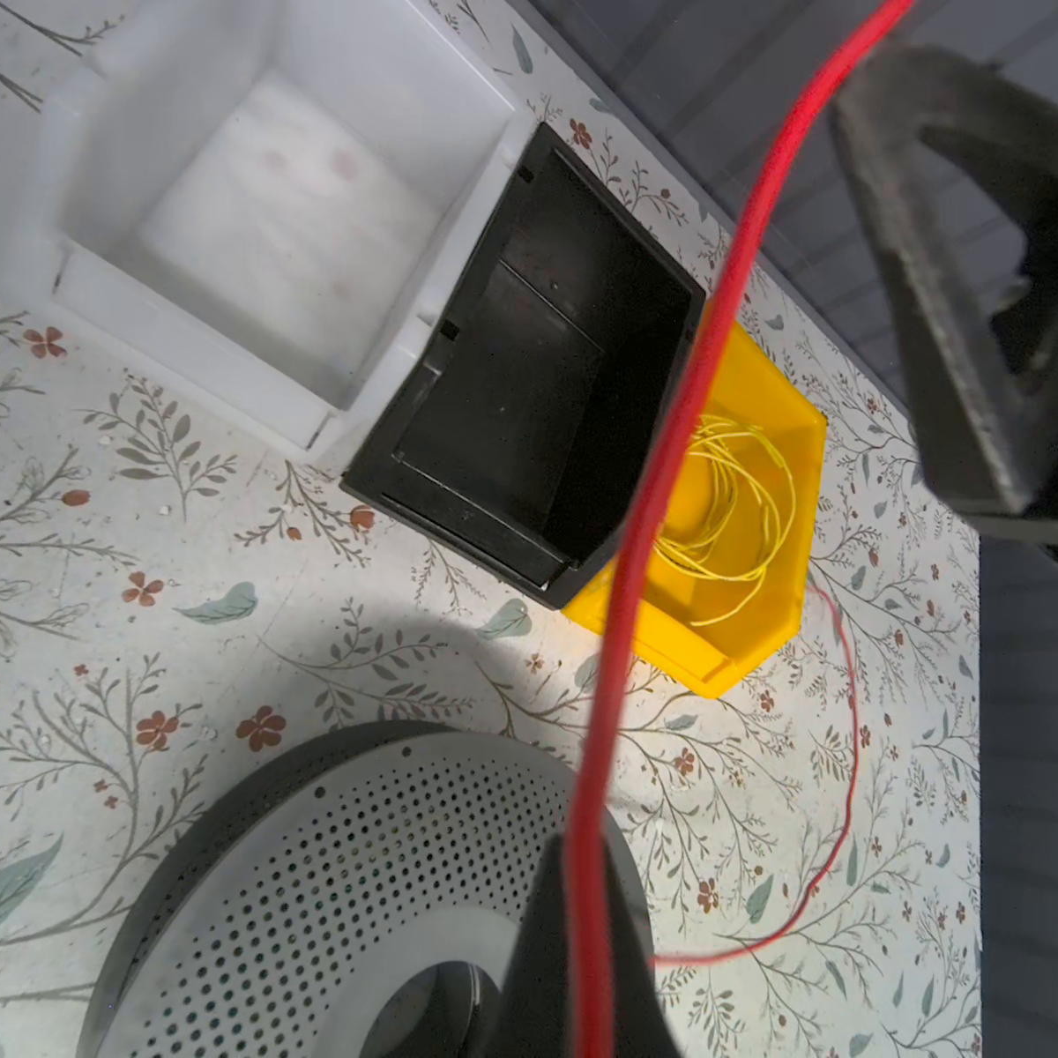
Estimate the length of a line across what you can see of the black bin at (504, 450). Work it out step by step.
True size ≈ 18.3 cm
Opposite edges: (458, 550), (640, 224)
Size in pixels = √((640 - 458)² + (550 - 224)²) = 373 px
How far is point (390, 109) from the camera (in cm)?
28.6
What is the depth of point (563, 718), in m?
0.327
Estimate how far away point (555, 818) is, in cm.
24.1
